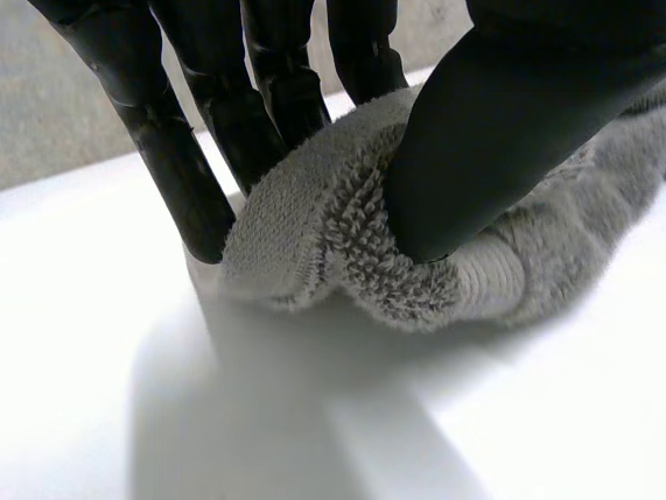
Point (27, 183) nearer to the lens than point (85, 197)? nope
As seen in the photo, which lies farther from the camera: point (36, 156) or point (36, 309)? Point (36, 156) is further.
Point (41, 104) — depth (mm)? The camera is 559 mm from point (41, 104).
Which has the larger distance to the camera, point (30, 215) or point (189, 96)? Point (189, 96), it's more distant.
